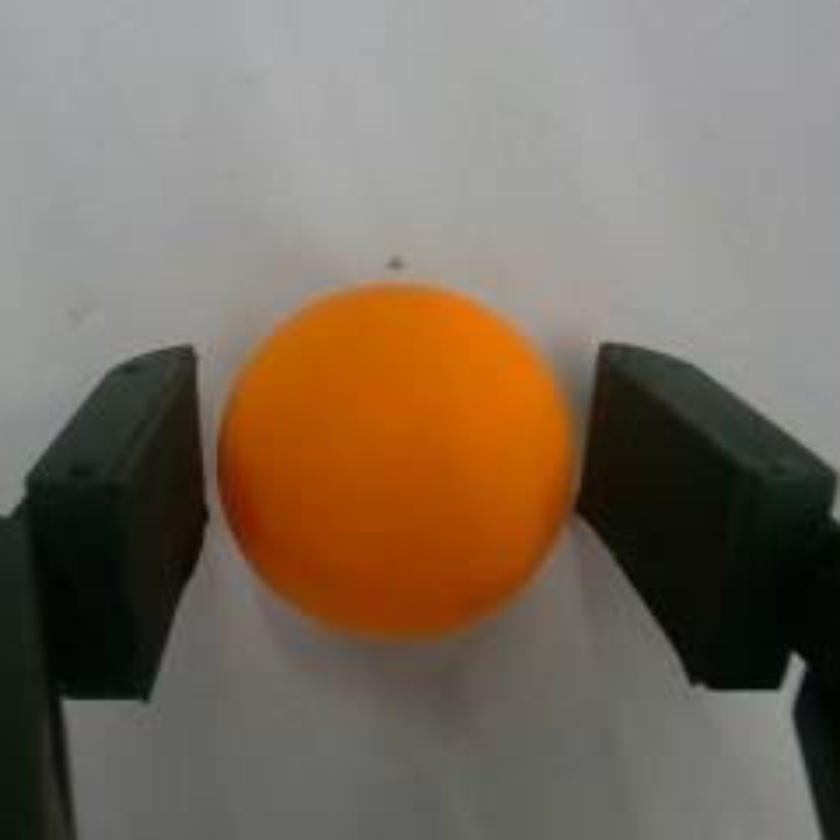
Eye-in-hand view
The orange ball is approximately 3.8 cm in width.
